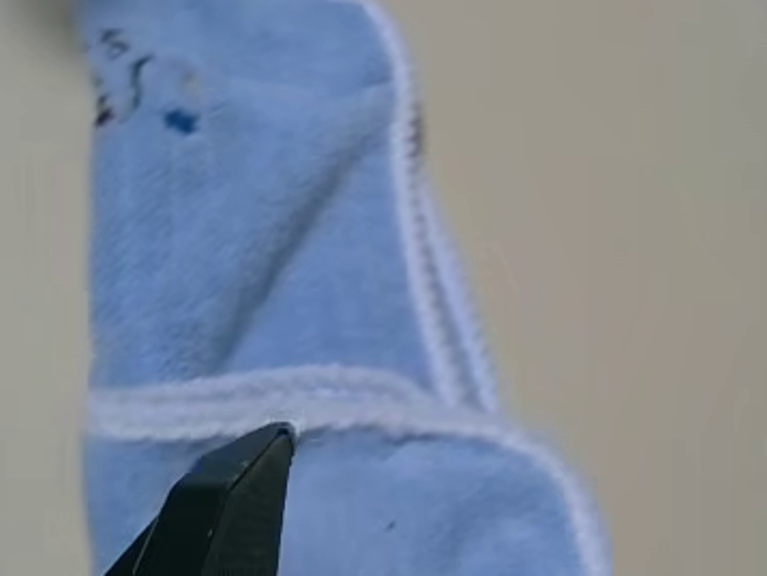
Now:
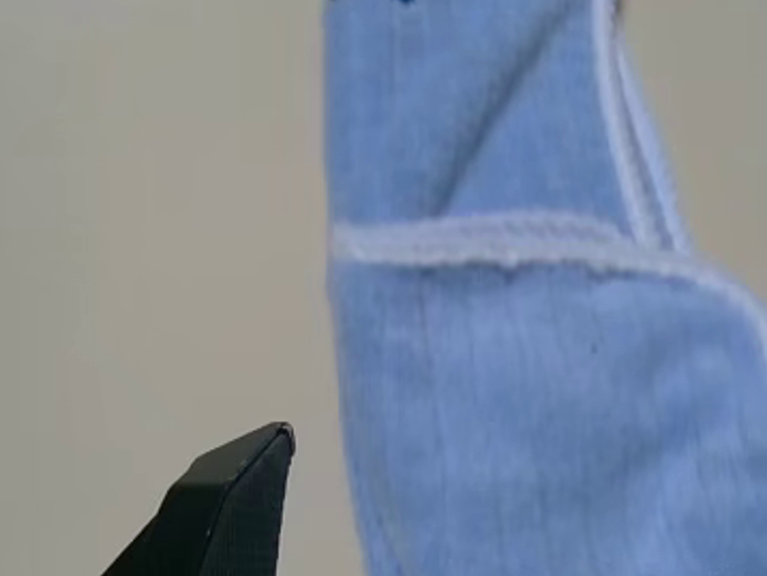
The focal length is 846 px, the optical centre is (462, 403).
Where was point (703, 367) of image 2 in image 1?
[510, 539]
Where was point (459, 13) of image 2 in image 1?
[245, 147]
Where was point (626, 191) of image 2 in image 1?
[427, 339]
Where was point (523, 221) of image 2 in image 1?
[314, 377]
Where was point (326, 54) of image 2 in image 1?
[94, 186]
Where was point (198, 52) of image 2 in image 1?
out of view
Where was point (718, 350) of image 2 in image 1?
[526, 520]
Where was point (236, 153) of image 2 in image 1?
out of view
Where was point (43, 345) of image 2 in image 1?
out of view
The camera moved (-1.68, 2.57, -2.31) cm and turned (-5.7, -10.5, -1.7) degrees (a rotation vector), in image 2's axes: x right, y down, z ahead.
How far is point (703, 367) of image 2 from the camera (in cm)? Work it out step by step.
Match in image 1: (510, 539)
Lens distortion: small
Without the rotation = (510, 539) rotated by (5.7, 10.5, 1.7) degrees = (665, 460)
Parallax in y = 460 - 367 = 93 px
Pixels from centre = 460 - 403 = 57 px
Depth = (focal length · move down - pixels from centre · move ahead) / parallax = (846 · 2.57 - 57 · (-2.31)) / 93 = (2174.22 - (-131.67)) / 93 = 2305.89 / 93 = 24.8 cm
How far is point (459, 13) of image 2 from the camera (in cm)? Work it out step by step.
Match in image 1: (245, 147)
Lens distortion: small
Without the rotation = (245, 147) rotated by (5.7, 10.5, 1.7) degrees = (409, 57)
Parallax in x = 409 - 459 = -50 px
Pixels from centre = 409 - 462 = -53 px
Depth = (focal length · move right - pixels from centre · move ahead) / parallax = (846 · (-1.68) - (-53) · (-2.31)) / (-50) = (-1421.28 - 122.43) / (-50) = -1543.71 / (-50) = 30.9 cm
